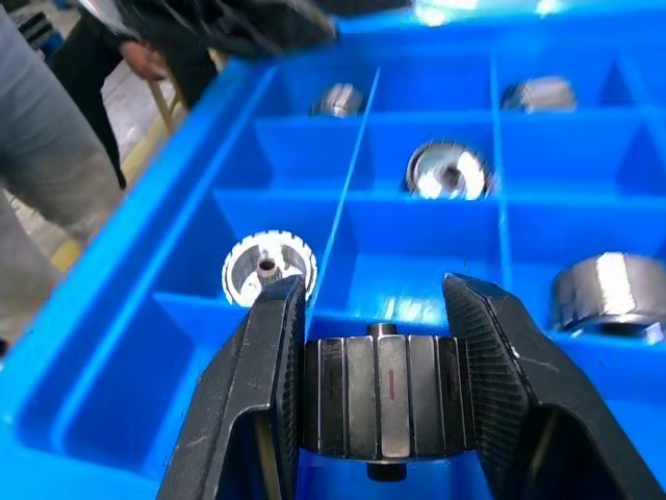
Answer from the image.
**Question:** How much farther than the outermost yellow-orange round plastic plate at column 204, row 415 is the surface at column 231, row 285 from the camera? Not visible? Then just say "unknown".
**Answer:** unknown

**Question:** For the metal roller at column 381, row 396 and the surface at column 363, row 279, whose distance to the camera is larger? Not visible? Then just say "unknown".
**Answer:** Farther: the surface at column 363, row 279

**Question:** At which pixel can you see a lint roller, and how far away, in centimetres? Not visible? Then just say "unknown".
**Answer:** unknown

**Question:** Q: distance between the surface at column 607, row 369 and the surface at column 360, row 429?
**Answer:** About 8.7 centimeters, straight-line.

